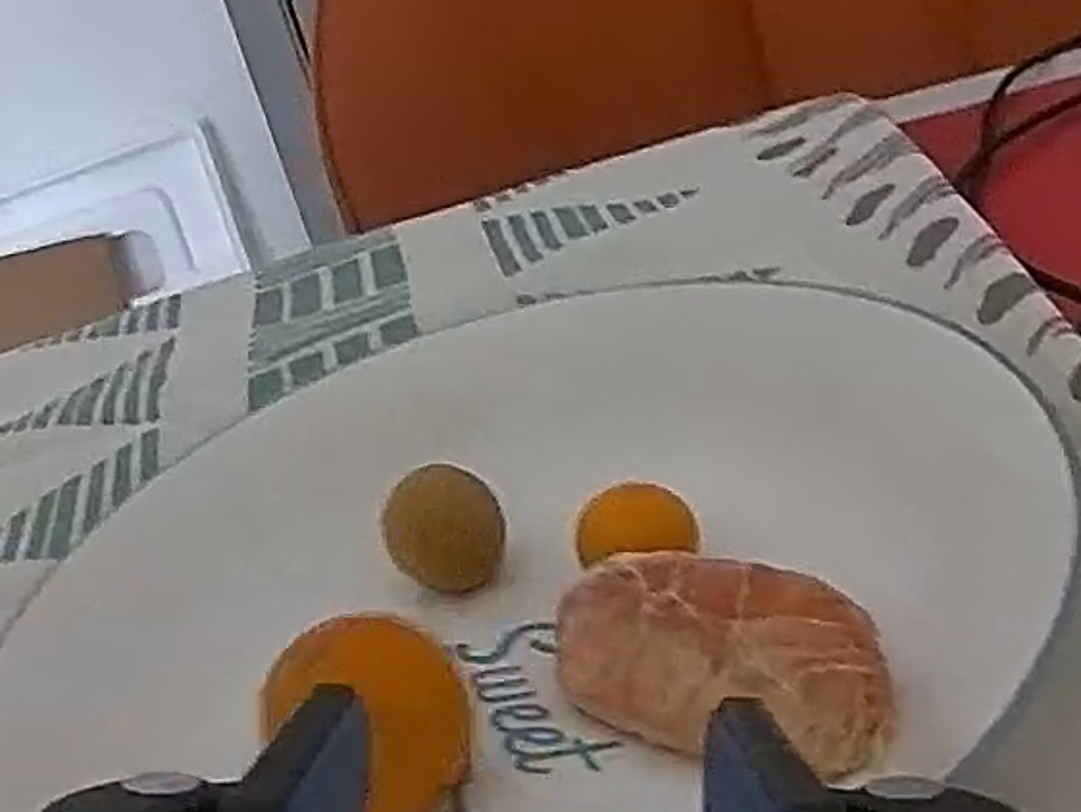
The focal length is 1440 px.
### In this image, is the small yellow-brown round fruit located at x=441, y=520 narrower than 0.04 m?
yes

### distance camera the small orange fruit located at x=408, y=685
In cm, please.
23.5 cm

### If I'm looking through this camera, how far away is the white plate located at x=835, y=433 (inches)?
11.1 in

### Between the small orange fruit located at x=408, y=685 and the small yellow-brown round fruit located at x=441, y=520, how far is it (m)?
0.066 m

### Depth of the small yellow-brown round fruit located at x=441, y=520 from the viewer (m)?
0.297 m

